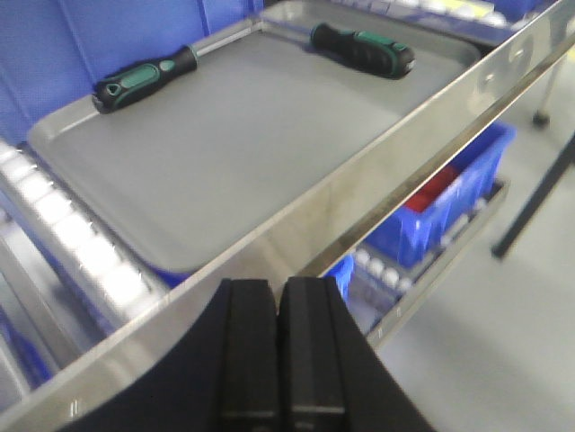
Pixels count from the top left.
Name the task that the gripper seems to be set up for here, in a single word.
Picking
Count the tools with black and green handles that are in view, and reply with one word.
Two
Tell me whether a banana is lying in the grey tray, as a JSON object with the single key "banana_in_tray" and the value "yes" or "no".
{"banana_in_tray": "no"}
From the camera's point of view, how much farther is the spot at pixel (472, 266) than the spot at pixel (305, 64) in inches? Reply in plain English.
Around 39 inches, I think.
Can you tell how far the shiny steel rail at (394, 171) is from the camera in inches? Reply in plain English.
I'd estimate 14 inches.
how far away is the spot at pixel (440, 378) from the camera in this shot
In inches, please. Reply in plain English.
Roughly 47 inches.
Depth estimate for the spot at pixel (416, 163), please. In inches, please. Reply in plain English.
Close to 15 inches.
